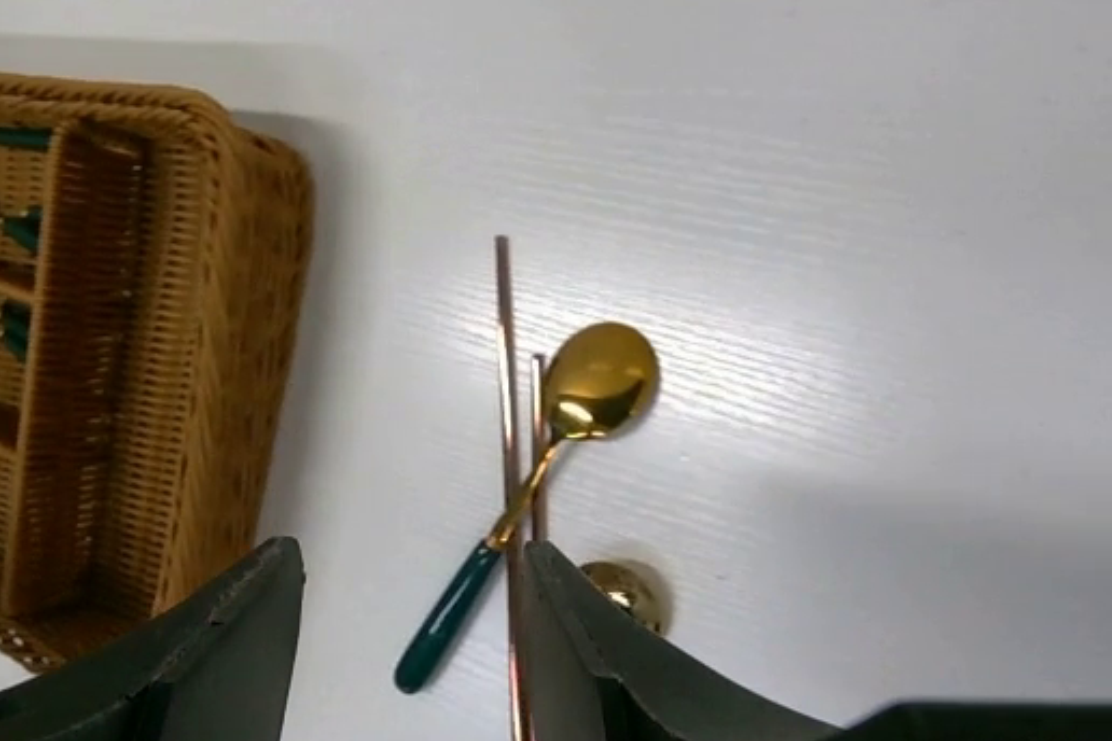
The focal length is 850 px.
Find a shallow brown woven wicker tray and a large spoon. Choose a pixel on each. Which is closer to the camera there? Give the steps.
Shallow brown woven wicker tray: at (61, 492), depth: about 45.5 cm
Large spoon: at (602, 378), depth: about 31.9 cm
Compare the depths: 31.9 < 45.5
Answer: large spoon
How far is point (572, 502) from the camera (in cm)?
33.4
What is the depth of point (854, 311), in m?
0.276
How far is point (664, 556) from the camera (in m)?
0.315
